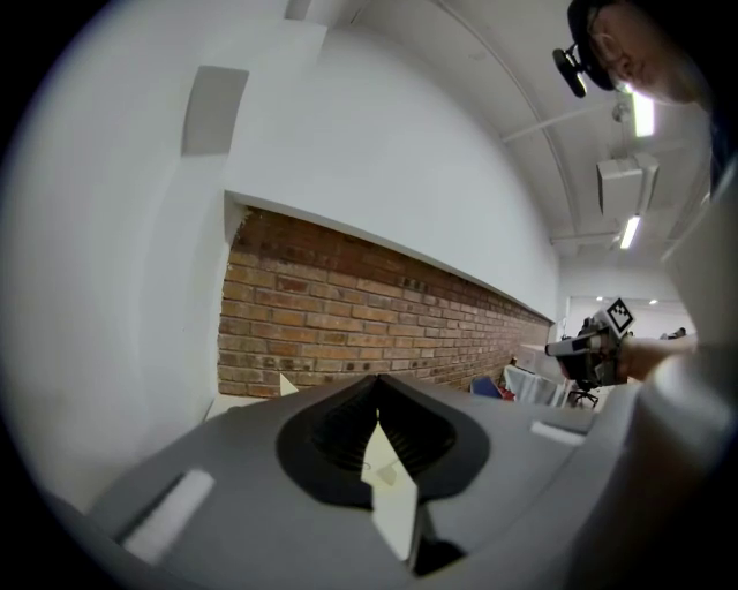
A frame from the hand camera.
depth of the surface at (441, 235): 70.9 cm
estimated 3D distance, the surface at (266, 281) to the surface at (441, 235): 71.7 cm
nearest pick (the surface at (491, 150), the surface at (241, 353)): the surface at (241, 353)
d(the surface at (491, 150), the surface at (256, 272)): 185.7 cm
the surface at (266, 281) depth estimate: 54.1 cm
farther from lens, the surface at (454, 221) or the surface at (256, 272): the surface at (454, 221)
